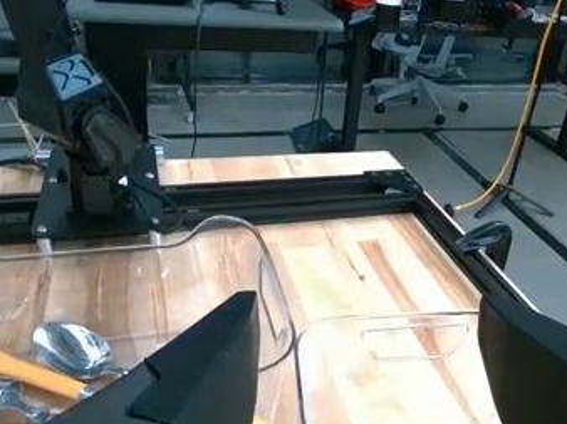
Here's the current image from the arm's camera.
Is the horizontal gap from the silver spoon at (74, 349) to the right edge bigger than half the image width?
yes
Suppose the image were accidentally flipped left-to-right. On which side of centre would the silver spoon at (74, 349) then be, right or left?
right
